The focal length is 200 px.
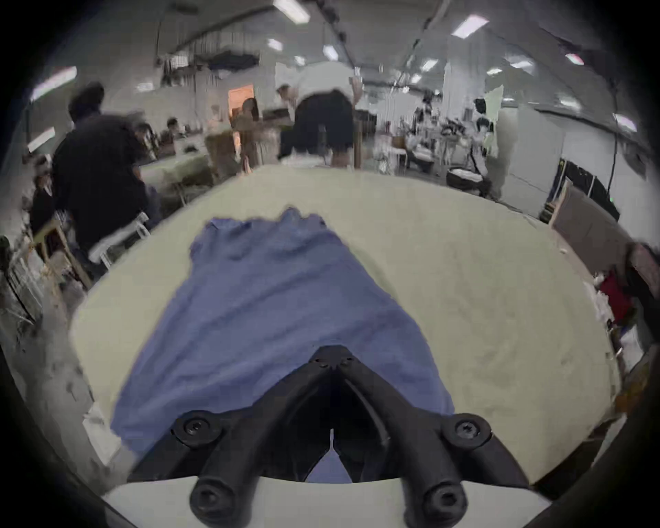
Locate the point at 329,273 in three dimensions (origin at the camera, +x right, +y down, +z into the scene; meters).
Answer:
(-0.002, 0.014, 0.324)

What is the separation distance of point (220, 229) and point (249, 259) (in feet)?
0.45

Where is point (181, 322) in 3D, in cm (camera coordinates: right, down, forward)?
(-23.4, 9.0, 24.0)

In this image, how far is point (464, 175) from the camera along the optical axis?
7.257 feet

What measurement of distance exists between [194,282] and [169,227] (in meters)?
0.37

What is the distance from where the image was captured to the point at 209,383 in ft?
0.58

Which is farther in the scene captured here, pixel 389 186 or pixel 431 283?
pixel 389 186

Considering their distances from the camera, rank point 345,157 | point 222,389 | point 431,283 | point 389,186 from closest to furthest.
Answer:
point 222,389
point 431,283
point 389,186
point 345,157

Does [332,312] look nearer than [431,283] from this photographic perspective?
Yes

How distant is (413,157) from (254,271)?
3.63 meters

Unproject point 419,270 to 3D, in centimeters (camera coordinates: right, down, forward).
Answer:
(17.5, 1.1, 36.3)

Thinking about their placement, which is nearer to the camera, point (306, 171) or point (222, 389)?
point (222, 389)

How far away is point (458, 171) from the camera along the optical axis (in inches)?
90.18

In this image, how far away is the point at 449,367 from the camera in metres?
0.21

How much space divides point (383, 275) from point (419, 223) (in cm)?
26.6

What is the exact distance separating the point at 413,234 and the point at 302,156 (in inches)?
40.67

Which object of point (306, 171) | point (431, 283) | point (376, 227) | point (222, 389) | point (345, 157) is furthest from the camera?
point (345, 157)

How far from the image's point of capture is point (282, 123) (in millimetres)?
1401

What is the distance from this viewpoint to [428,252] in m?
0.41

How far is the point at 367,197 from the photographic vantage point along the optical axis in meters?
0.64

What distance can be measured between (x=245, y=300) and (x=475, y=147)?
3297 millimetres

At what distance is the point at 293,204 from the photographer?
22.74 inches

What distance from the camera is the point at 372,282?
0.31m
